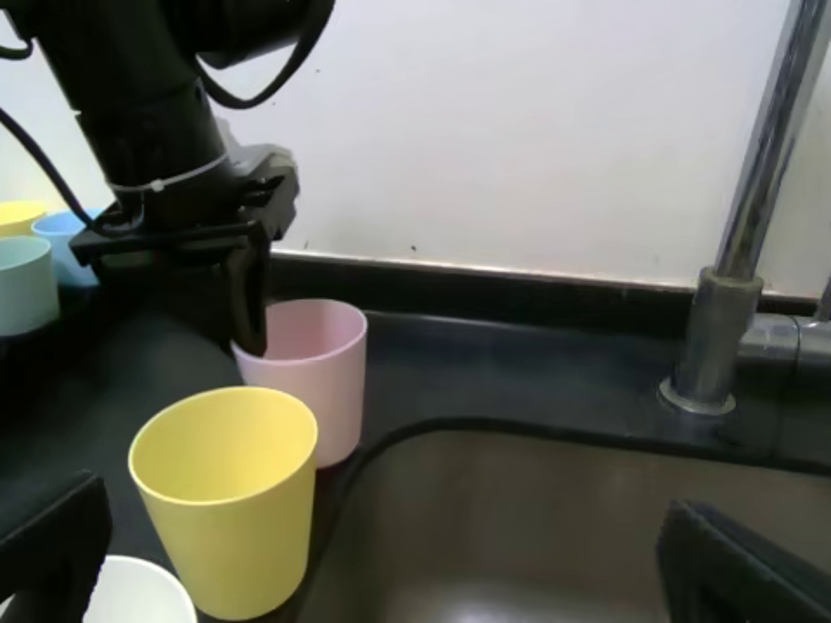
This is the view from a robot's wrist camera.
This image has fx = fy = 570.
In the gripper's frame, the white cup @ (148, 596) sits relative to its pointing line, up or down, at 154 mm down.
